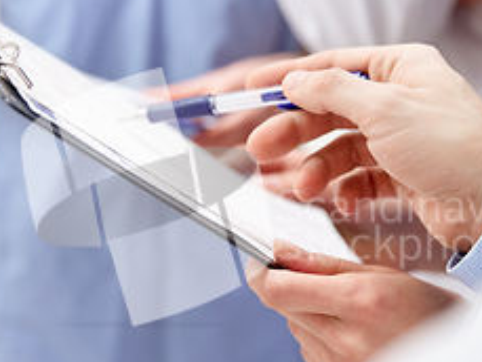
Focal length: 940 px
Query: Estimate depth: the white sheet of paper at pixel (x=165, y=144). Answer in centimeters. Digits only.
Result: 59.3
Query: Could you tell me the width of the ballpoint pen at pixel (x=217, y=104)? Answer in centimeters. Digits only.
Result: 1.2
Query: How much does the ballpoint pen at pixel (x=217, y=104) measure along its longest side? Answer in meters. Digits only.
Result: 0.155
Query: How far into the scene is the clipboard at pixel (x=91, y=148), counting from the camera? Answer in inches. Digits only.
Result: 19.9
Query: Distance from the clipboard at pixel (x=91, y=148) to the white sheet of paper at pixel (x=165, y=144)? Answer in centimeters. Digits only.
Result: 9.3
